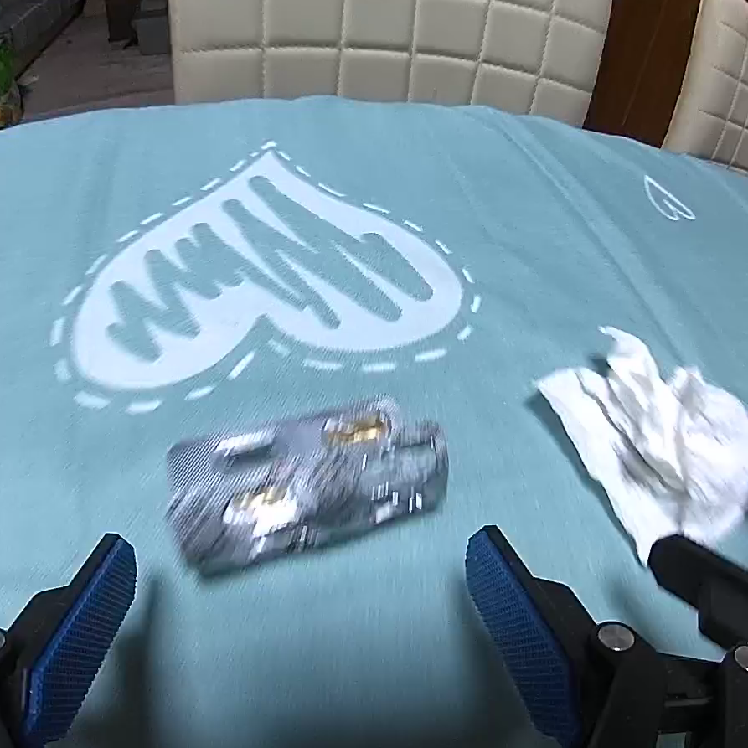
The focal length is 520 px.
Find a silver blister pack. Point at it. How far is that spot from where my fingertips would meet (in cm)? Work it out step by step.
Where the fingertips would meet: pixel (300, 533), depth ≈ 13.1 cm
Silver blister pack: pixel (309, 491), depth ≈ 12.5 cm
Forward = object depth - fingertip depth = 12.5 - 13.1 = -0.6 cm
Right of the fingertips ≈ 0.2 cm
Down from the fingertips ≈ -1.2 cm
Total distance = √(forward² + right² + down²) = √((-0.6)² + 0.2² + (-1.2)²) = 1.4 cm
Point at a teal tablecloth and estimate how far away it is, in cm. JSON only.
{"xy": [216, 183], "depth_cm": 23.7}
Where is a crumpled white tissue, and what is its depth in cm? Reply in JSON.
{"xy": [661, 441], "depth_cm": 14.1}
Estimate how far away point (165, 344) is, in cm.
18.0
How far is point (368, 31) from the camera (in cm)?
34.5
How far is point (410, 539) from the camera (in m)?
0.145
